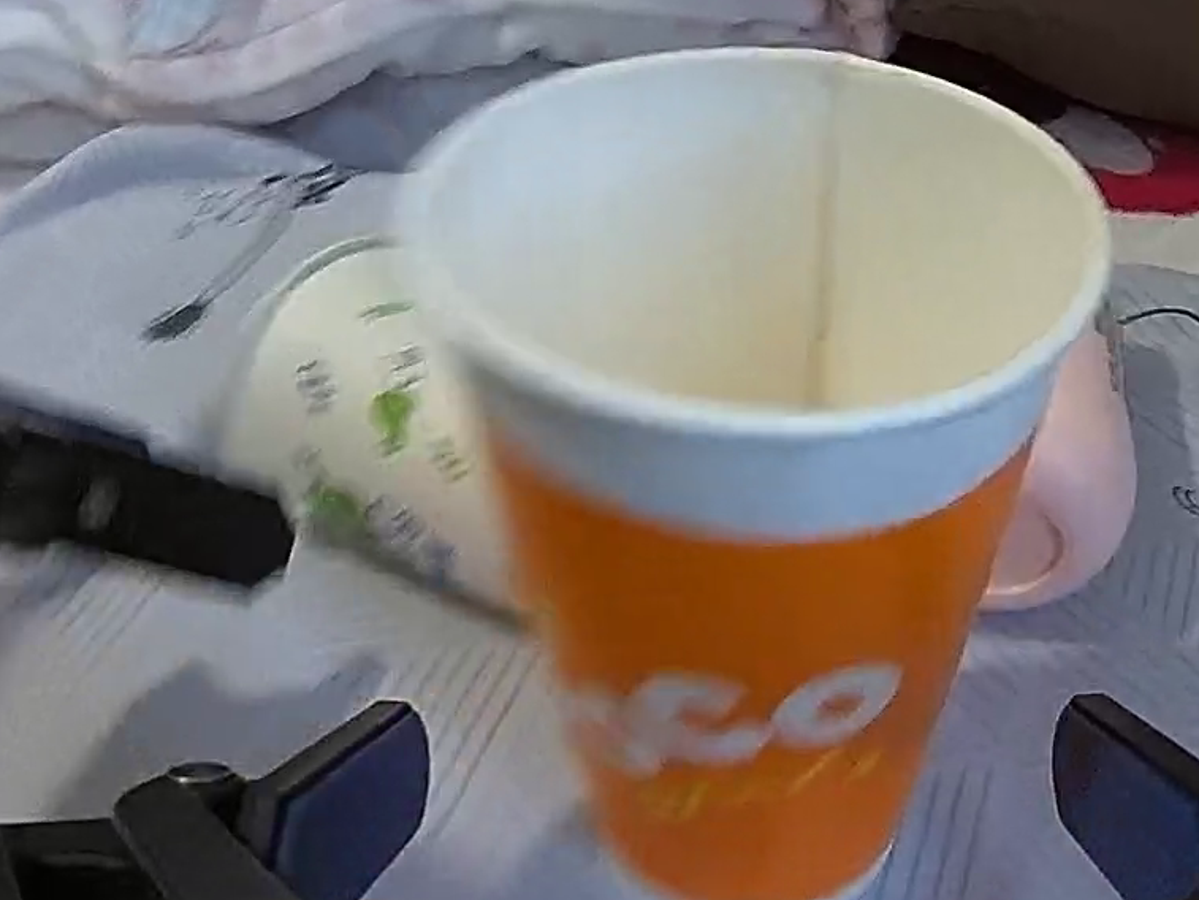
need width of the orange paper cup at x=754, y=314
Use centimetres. 6.7 centimetres or so.
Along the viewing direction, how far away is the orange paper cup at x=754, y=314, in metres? Roughly 0.184 metres.
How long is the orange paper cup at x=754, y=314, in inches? Roughly 4.2 inches.
